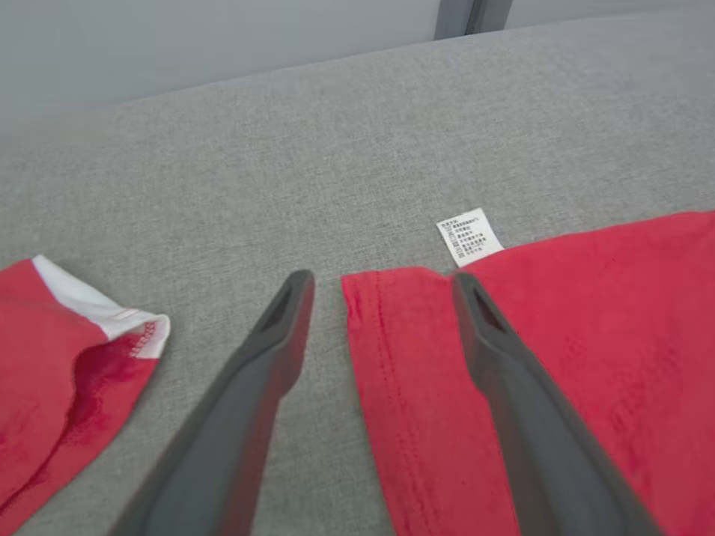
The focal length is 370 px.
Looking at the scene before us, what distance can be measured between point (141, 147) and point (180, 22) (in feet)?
1.037

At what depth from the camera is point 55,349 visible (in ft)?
0.498

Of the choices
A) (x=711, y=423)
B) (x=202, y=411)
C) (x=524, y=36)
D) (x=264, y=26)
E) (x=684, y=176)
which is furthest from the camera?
(x=264, y=26)

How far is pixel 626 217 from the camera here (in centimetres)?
17.9

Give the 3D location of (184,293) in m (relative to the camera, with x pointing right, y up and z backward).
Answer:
(-0.082, -0.012, -0.184)

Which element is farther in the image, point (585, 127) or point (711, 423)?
point (585, 127)

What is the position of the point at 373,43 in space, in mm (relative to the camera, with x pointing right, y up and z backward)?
(22, 322, -511)

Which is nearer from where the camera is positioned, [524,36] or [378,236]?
[378,236]

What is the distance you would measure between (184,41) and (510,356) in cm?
55.6

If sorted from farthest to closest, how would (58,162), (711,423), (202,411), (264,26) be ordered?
1. (264,26)
2. (58,162)
3. (711,423)
4. (202,411)

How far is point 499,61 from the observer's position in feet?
0.793

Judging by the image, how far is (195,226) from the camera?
200 mm

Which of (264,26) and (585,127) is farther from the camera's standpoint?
(264,26)

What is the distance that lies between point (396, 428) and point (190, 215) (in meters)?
0.151

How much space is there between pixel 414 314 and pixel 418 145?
0.104 m

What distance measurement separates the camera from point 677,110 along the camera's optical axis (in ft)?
0.683

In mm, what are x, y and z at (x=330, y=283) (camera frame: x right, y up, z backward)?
(-13, -7, -179)

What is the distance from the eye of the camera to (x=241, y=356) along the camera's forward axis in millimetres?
78

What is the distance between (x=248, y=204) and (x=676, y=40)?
332 mm

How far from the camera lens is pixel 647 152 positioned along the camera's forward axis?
19.5 cm

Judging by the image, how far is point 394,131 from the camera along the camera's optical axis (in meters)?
0.218

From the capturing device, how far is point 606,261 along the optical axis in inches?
6.67

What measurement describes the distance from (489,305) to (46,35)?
0.590 m
